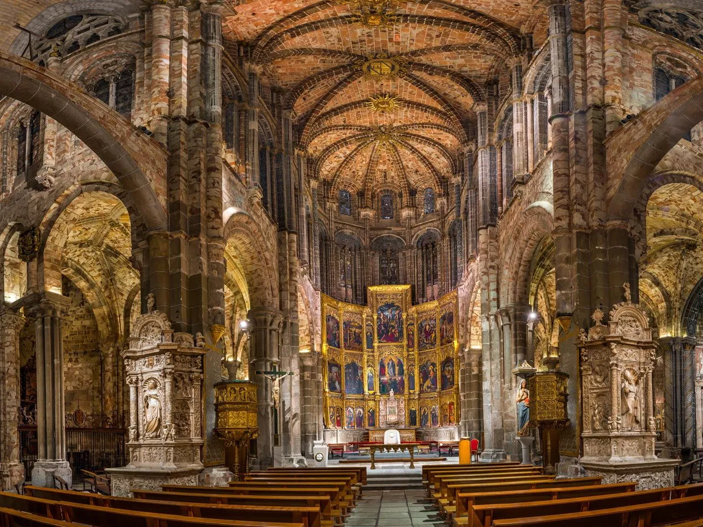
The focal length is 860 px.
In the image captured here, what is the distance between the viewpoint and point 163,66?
67.5ft

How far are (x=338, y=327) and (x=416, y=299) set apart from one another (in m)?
4.61

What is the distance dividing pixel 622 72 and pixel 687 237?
9.13 metres

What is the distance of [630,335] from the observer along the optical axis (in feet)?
55.2

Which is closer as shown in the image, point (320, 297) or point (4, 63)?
point (4, 63)

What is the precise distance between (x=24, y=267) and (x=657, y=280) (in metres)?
21.3

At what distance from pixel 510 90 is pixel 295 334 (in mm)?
11276

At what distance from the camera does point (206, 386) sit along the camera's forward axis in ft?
62.6

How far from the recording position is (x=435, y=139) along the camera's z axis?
3920cm

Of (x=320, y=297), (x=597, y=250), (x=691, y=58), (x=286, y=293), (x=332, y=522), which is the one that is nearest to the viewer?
(x=332, y=522)

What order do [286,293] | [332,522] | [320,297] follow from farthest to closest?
[320,297] > [286,293] > [332,522]

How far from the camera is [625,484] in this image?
11272 millimetres

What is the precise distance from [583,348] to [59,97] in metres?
11.5

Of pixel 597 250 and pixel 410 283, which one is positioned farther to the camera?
pixel 410 283

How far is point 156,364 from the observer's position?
17.7m

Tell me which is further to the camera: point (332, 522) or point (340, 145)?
point (340, 145)

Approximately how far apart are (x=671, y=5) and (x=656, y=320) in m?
13.2

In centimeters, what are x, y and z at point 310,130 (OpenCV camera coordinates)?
(-165, -540, 3490)

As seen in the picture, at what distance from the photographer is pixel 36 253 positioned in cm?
2229

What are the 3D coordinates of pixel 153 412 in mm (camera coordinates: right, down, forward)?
(-4005, 3034, 17623)

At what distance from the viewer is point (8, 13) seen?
22.2m

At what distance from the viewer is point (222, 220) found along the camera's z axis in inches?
813

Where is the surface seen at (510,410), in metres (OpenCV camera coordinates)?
(5.05, 4.65, 26.97)
